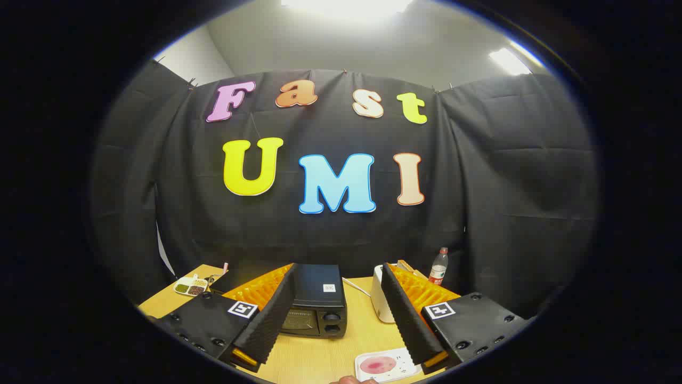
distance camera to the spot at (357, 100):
31.9 in.
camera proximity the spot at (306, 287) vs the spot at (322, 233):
The spot at (306, 287).
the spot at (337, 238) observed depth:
29.8 in.
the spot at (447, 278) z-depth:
30.6 in.
